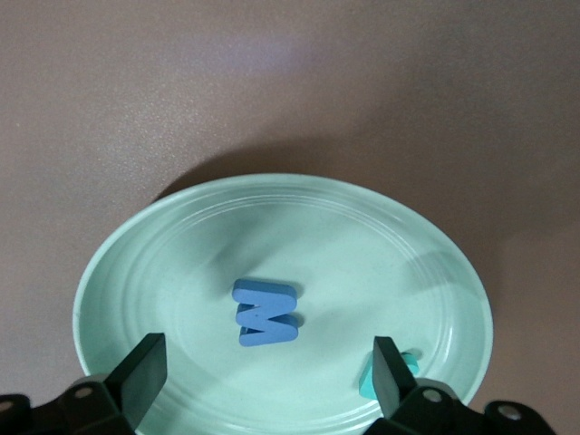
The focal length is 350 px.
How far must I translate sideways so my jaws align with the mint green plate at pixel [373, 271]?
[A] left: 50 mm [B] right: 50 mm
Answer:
B
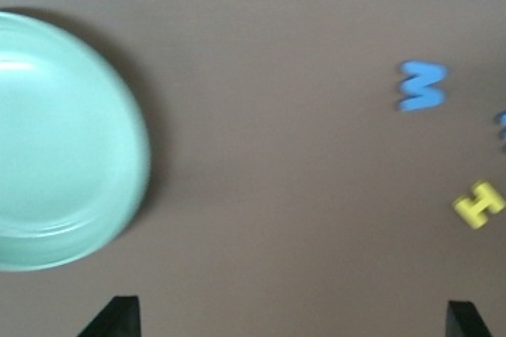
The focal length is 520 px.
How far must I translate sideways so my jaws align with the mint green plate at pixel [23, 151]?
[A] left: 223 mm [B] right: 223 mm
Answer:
A
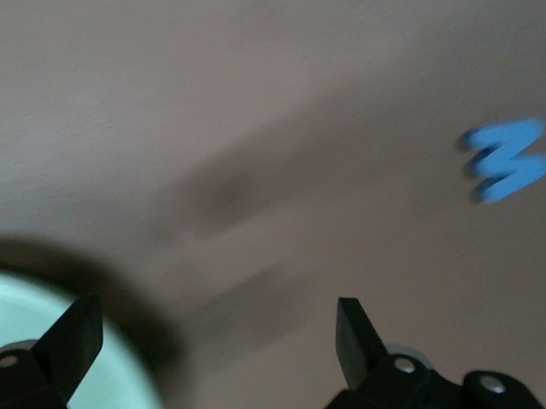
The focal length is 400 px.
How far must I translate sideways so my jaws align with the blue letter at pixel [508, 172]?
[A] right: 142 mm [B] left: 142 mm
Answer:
A
